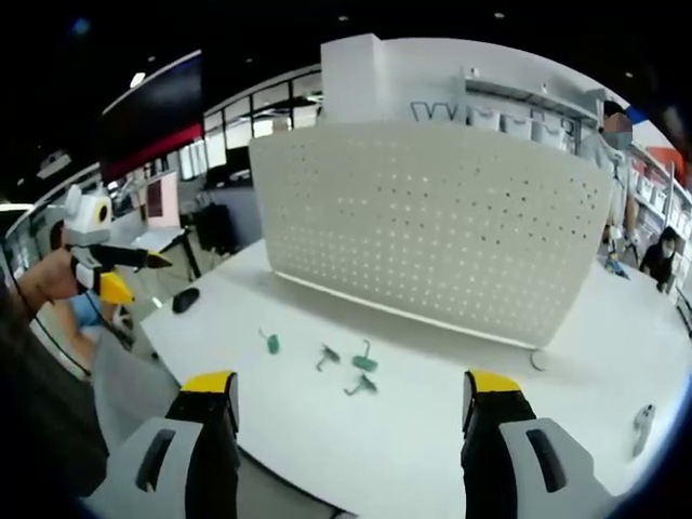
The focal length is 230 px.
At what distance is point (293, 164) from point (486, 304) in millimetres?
457

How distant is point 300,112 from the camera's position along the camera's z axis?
3275mm

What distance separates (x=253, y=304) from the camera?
517mm

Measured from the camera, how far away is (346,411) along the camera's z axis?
0.297 m

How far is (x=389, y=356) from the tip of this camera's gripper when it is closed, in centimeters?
28.2

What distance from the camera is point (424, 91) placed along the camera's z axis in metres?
1.985

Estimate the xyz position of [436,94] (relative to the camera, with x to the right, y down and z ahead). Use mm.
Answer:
(993, -1999, 1947)

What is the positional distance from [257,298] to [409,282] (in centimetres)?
36.3

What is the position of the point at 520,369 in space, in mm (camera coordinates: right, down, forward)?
(322, 192, 313)

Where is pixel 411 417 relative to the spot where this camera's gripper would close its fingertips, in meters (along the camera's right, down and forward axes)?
(0.079, 0.167, 0.151)

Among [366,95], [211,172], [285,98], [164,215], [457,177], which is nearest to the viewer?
[457,177]

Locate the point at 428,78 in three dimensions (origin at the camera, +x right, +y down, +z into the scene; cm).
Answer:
(91.2, -220.2, 186.5)

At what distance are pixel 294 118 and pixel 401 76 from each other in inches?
84.68

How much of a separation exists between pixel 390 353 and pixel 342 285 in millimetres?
194

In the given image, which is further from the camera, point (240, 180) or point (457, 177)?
point (240, 180)

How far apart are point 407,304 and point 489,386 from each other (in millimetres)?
383

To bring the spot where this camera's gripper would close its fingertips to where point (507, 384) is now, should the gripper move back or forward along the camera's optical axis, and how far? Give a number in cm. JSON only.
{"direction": "back", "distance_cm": 5.3}

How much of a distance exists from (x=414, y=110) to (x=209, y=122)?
4.984 m

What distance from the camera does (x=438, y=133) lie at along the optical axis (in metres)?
0.272

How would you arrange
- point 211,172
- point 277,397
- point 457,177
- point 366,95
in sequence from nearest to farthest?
1. point 457,177
2. point 277,397
3. point 366,95
4. point 211,172

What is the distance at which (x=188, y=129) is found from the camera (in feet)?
1.602

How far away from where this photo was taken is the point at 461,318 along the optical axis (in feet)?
1.330

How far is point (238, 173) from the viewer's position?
260.7cm

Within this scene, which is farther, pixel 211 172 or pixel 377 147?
pixel 211 172

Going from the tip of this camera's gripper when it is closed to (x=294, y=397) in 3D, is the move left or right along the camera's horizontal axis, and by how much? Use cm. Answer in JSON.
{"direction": "left", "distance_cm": 10.0}

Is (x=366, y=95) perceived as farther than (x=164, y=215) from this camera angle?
Yes

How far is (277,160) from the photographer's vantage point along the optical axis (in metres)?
0.431
